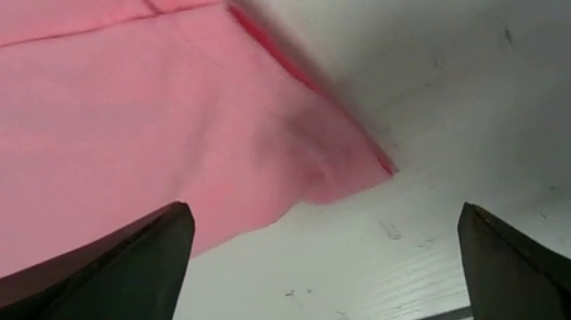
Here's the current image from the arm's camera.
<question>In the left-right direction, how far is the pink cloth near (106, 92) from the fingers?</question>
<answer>Left 88 mm.</answer>
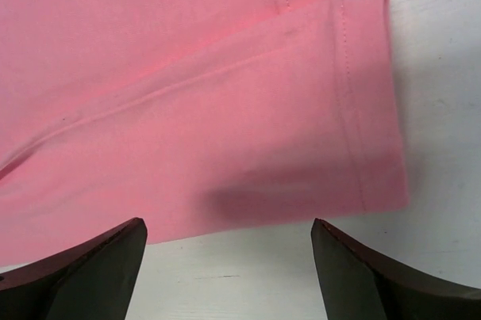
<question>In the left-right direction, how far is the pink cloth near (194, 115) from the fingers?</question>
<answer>Left 22 mm.</answer>
